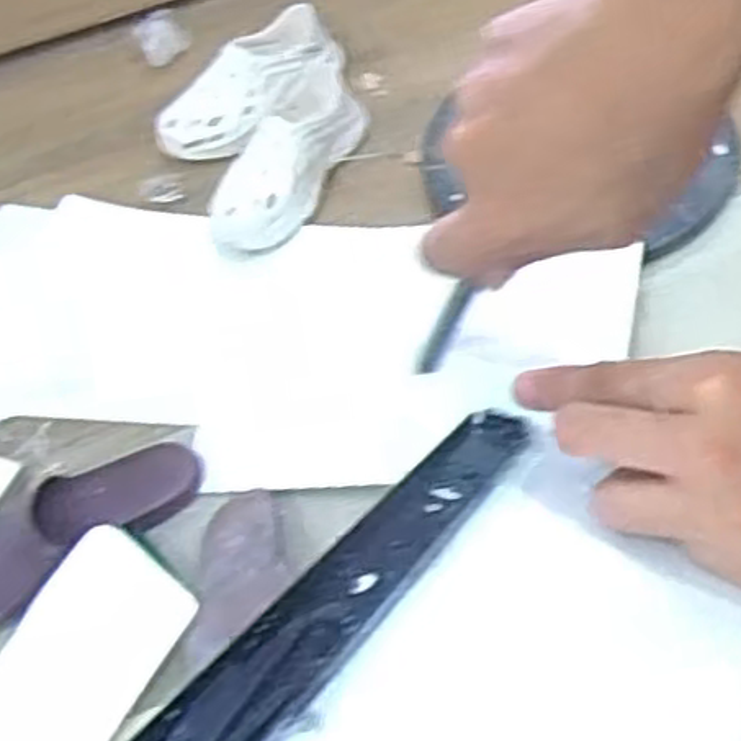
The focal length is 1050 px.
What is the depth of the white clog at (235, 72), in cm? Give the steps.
Opposite edges: (316, 10), (168, 158)
Physical size ~ 27.2 cm
Size in pixels = sqrt((316 - 168)**2 + (158 - 10)**2) = 209 px
Depth = focal length * physical size / size in pixels = 1050 * 27.2 / 209 = 136.7 cm
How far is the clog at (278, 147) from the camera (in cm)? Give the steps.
Opposite edges: (343, 74), (223, 250)
Physical size ~ 26.0 cm
Size in pixels = sqrt((343 - 223)**2 + (250 - 74)**2) = 213 px
Depth = focal length * physical size / size in pixels = 1050 * 26.0 / 213 = 128.2 cm
